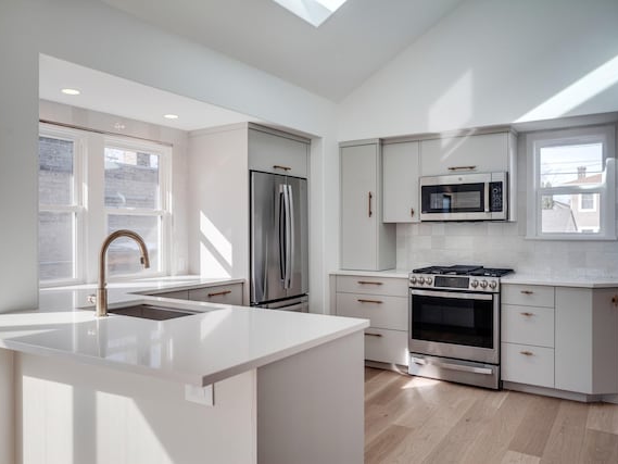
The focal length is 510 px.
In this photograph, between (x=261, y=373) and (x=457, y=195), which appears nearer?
(x=261, y=373)

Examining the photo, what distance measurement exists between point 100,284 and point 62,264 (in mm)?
1511

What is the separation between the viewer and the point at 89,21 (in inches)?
103

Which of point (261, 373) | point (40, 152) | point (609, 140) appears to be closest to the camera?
point (261, 373)

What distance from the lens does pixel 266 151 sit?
162 inches

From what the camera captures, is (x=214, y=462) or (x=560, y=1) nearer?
(x=214, y=462)

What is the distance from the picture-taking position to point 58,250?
340cm

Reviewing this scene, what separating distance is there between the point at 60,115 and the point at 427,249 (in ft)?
10.6

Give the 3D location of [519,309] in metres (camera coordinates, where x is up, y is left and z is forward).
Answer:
(-0.57, -1.56, 3.78)

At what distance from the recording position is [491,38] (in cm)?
404

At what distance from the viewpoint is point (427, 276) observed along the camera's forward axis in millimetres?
4086

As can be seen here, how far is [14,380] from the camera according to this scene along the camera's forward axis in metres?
2.16

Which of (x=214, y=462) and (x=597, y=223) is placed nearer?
(x=214, y=462)

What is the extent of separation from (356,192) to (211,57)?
6.24 feet

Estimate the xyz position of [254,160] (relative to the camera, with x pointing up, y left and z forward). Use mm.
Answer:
(565, 429, 3988)

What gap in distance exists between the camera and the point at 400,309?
428 centimetres

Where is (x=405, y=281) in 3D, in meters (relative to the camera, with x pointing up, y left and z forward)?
(-0.42, -0.81, 4.26)

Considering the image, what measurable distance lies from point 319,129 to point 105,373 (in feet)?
10.2

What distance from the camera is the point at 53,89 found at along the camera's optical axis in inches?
117

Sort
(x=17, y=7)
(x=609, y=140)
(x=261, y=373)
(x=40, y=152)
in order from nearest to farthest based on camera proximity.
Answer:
(x=261, y=373) < (x=17, y=7) < (x=40, y=152) < (x=609, y=140)

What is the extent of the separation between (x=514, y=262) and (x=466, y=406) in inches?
56.5

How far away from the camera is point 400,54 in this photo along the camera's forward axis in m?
4.43

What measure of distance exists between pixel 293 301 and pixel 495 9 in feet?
9.47
